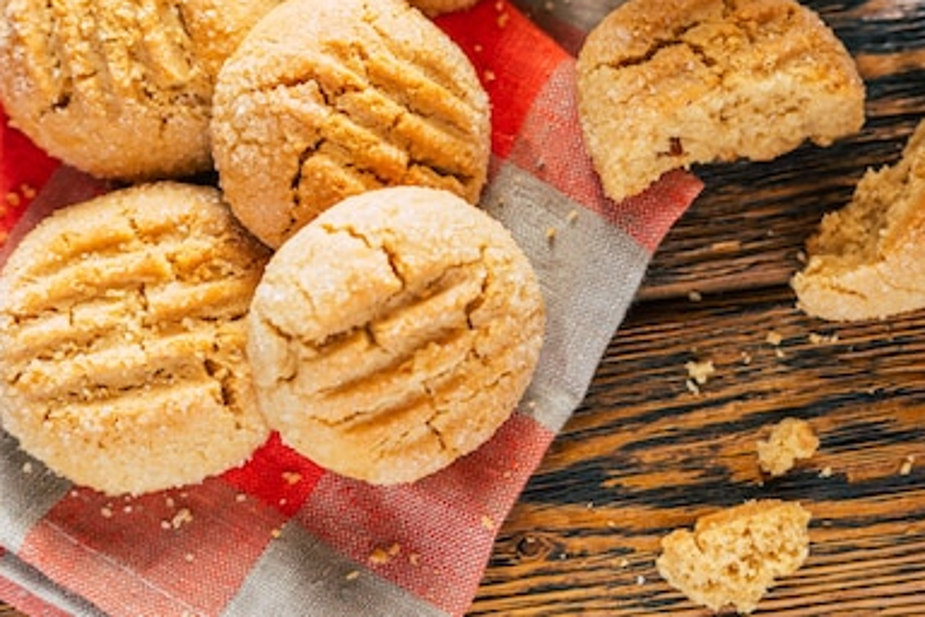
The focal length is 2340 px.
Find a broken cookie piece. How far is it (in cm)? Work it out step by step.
Location: (709, 80)
Edge pixels: (579, 100), (851, 59)
Size in pixels = sqrt((851 - 579)**2 + (100 - 59)**2) = 275 px
Physical size ~ 5.4 cm
Distance from the camera = focal length * physical size / size in pixels = 2340 * 5.4 / 275 = 45.9 cm
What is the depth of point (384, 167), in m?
0.443
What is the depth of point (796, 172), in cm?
47.6
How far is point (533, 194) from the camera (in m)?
0.466
